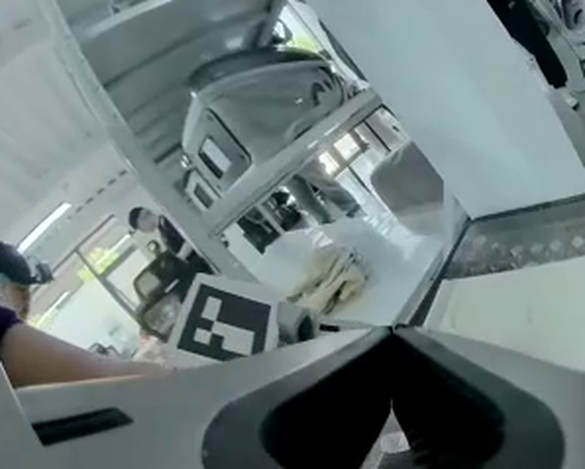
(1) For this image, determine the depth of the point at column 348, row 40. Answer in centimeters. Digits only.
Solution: 48.9
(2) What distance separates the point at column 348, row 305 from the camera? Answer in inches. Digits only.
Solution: 31.2
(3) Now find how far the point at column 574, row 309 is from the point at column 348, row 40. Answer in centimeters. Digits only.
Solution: 56.6
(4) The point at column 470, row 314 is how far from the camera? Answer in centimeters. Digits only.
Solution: 30.8
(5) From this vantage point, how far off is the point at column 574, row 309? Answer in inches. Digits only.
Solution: 7.6
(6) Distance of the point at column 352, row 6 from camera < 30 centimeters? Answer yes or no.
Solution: No.
